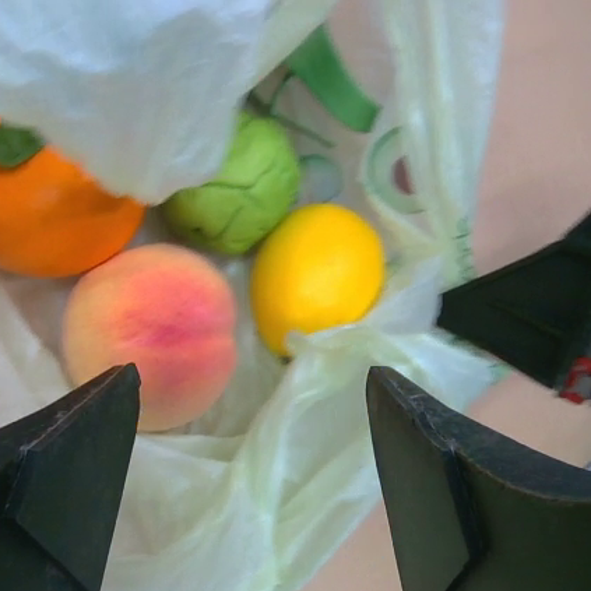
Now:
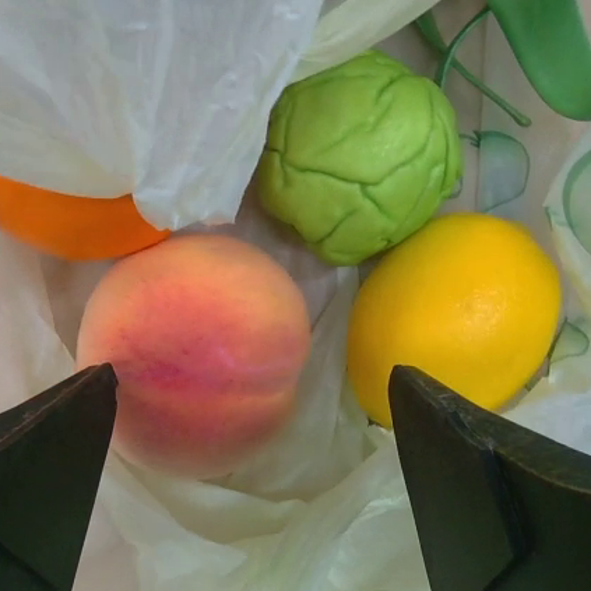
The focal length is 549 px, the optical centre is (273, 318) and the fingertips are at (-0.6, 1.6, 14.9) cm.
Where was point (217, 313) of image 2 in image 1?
[190, 285]
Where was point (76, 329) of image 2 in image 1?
[56, 333]
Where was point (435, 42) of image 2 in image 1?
[260, 101]
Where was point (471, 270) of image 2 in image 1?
[324, 236]
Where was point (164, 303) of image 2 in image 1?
[153, 285]
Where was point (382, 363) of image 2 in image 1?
[282, 311]
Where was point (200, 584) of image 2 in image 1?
[195, 493]
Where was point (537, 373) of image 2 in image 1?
[379, 292]
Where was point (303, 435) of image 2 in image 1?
[236, 386]
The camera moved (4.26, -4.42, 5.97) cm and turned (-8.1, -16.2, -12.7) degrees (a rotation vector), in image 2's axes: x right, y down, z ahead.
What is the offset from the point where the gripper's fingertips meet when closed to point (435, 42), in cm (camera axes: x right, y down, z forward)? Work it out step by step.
Match in image 1: (260, 101)
Lens distortion: small
With the camera's turn undone = (260, 101) rotated by (8.1, 16.2, 12.7) degrees = (487, 13)
Shift in x = 487 - 435 = 52 px
Pixels from centre = 487 - 273 = 214 px
Depth = (focal length * move right - pixels from centre * move ahead) / shift = (549 * 4.26 - 214 * 5.97) / 52 = (2338.74 - 1277.58) / 52 = 1061.16 / 52 = 20.4 cm
Right of the camera ~ 6.1 cm
Down from the camera ~ -10.4 cm
Offset = (right, down, depth) - fingertips = (6.1, -10.4, 20.4) - (-0.6, 1.6, 14.9) = (6.7, -12.0, 5.5) cm
If I closed now, would that point be between the fingertips? no
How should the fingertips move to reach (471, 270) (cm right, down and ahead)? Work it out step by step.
Match in image 1: (324, 236)
Lens distortion: small
With the camera's turn undone = (324, 236) rotated by (8.1, 16.2, 12.7) degrees = (521, 178)
Shift in y = 178 - 270 = -92 px
Pixels from centre = 178 - 318 = -140 px
Depth = (focal length * move down - pixels from centre * move ahead) / shift = (549 * (-4.42) - (-140) * 5.97) / (-92) = (-2426.58 - (-835.8)) / (-92) = -1590.78 / (-92) = 17.3 cm
Right of the camera = (x - centre x) * depth / focal length = (471 - 273) * 17.3 / 549 = 6.2 cm
Down from the camera = (y - centre y) * depth / focal length = (270 - 318) * 17.3 / 549 = -1.5 cm
Offset = (right, down, depth) - fingertips = (6.2, -1.5, 17.3) - (-0.6, 1.6, 14.9) = (6.8, -3.1, 2.4) cm
If I closed now, would that point be between the fingertips? no
